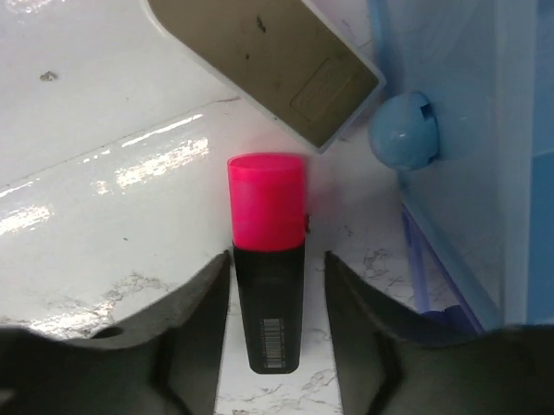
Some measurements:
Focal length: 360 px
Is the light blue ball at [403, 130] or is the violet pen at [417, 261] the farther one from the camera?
the violet pen

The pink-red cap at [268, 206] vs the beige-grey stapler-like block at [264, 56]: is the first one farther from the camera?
yes

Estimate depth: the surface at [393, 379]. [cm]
about 5.9 centimeters

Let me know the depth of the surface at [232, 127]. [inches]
about 5.1 inches

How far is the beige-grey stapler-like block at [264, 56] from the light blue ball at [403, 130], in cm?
about 3.7 centimeters

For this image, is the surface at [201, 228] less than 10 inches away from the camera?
yes

